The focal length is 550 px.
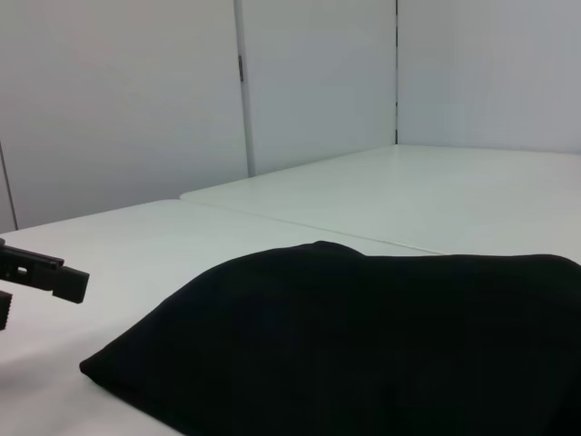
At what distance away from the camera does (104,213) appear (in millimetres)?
782

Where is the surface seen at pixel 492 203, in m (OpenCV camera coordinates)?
(0.249, -0.020, 0.700)

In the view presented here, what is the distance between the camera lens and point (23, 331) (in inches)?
16.49

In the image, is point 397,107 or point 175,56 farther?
point 397,107

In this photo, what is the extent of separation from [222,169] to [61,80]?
0.295 m

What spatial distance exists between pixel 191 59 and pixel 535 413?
773 mm

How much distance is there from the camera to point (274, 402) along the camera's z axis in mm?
304

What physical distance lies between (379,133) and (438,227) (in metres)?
0.607

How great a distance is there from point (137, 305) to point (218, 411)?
0.180 metres

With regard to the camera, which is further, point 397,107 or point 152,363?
point 397,107

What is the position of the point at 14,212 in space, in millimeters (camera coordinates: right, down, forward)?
(-412, -11, 813)

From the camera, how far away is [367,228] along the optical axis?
629 millimetres

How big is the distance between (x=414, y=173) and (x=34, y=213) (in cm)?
59.5

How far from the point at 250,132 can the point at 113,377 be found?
698mm

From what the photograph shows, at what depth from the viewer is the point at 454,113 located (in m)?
1.113

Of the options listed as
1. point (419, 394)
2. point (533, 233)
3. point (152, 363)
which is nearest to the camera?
point (419, 394)

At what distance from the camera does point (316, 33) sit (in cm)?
103.7

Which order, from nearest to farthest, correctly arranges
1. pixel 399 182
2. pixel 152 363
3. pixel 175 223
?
pixel 152 363 → pixel 175 223 → pixel 399 182

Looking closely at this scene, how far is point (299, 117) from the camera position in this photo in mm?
1052

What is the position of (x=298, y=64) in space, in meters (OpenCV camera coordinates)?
(0.005, -0.288, 1.026)

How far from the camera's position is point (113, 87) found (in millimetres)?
840

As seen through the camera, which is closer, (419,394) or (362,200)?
(419,394)

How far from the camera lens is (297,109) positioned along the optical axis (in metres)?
1.045
